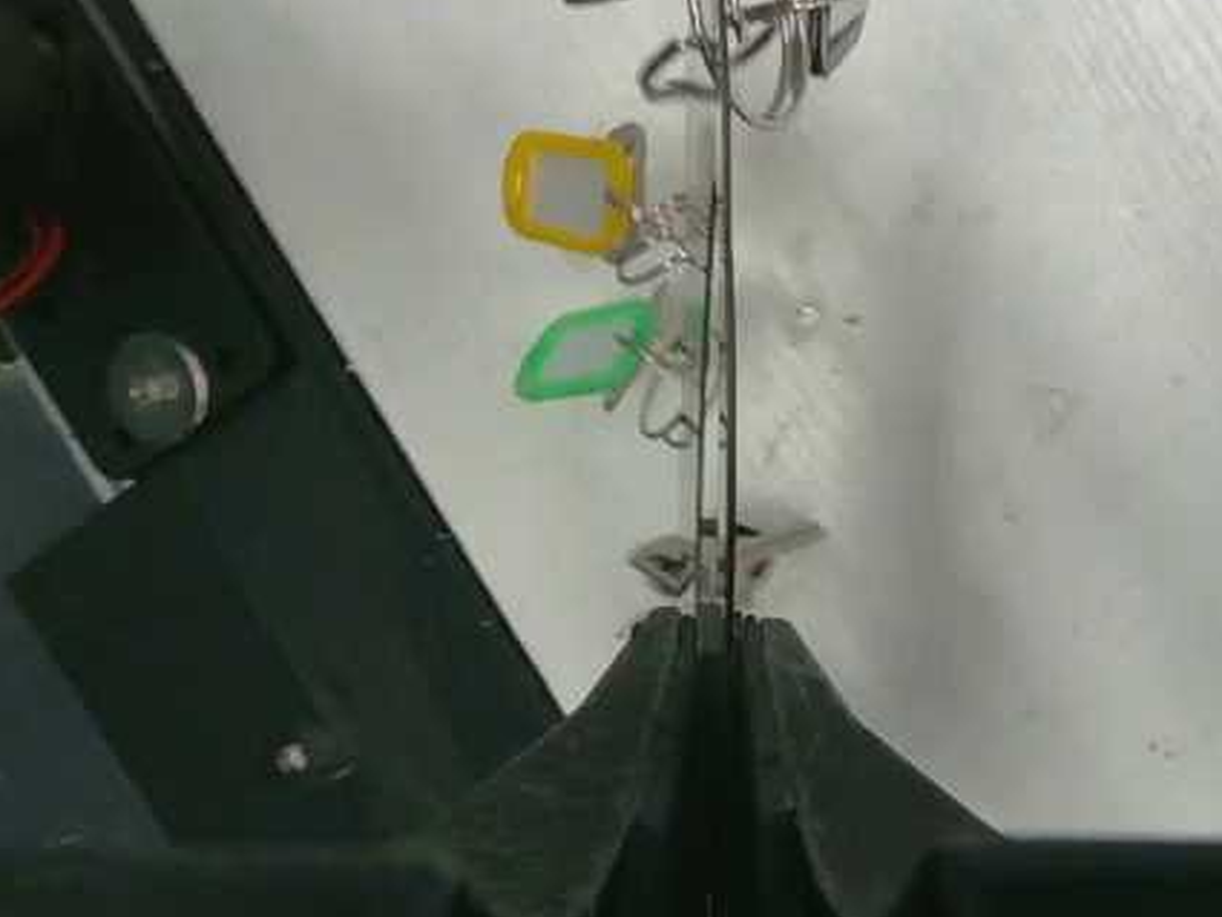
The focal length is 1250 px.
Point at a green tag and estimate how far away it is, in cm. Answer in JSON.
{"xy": [585, 352], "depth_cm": 30.2}
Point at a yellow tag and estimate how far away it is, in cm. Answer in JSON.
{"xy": [570, 188], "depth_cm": 29.0}
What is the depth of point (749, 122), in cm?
28.4
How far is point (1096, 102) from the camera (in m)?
0.264
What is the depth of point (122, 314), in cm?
32.8
